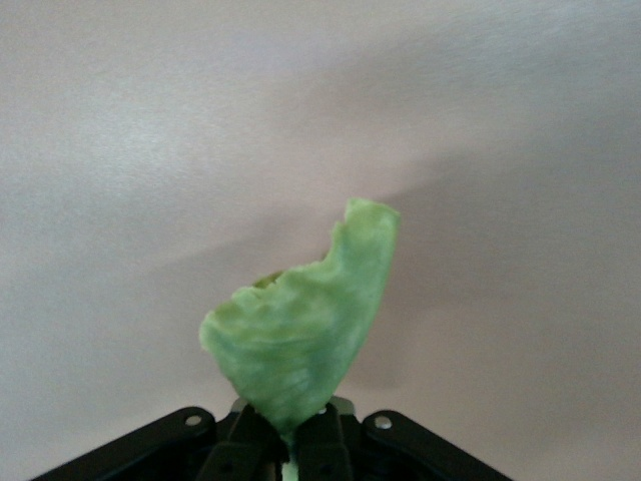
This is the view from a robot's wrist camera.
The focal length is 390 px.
Is the lettuce at x=300, y=336 nearer to the point the photo was taken from than point x=127, y=24?

Yes

Are the camera and point x=477, y=350 separated by more than 30 cm?

No

please estimate depth for point x=73, y=394
(Unit: cm) Digits only.

22.3

In this picture, how far from the camera is point x=302, y=457 in cm? Digits only.

8.8

does point x=392, y=345 exceed 9 cm in distance from the camera

Yes

is point x=197, y=222 closer than 10 cm to the camera

No

